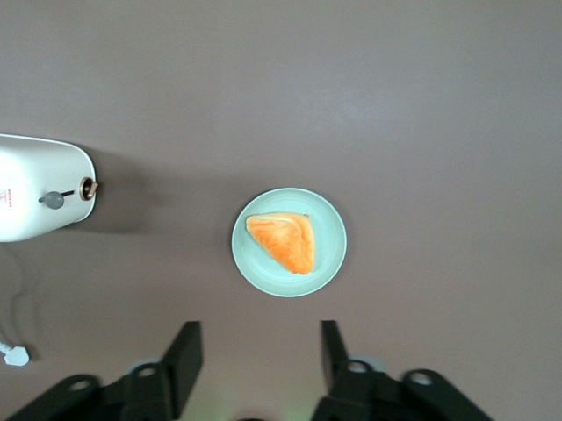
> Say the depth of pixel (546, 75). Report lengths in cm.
56.7 cm.
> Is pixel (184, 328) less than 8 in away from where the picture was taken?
Yep.
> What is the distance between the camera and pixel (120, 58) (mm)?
548 mm.
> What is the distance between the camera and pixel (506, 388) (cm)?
68.9 cm.
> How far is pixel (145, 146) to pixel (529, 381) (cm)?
87.6 cm.
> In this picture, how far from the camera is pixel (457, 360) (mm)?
673 mm.
